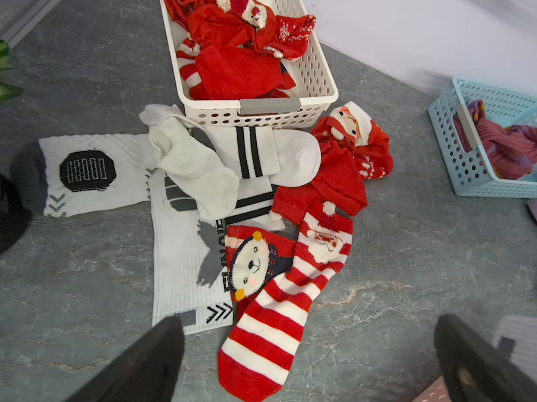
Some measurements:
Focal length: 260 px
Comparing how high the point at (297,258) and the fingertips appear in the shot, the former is higher.
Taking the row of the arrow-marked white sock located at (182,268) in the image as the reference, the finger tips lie below it.
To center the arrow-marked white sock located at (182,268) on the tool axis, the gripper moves 14 cm left and 13 cm down.
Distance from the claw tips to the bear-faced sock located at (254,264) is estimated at 22 cm.
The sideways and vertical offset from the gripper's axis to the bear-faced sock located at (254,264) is 6 cm left and 13 cm down.
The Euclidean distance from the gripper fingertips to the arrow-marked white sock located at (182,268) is 25 cm.
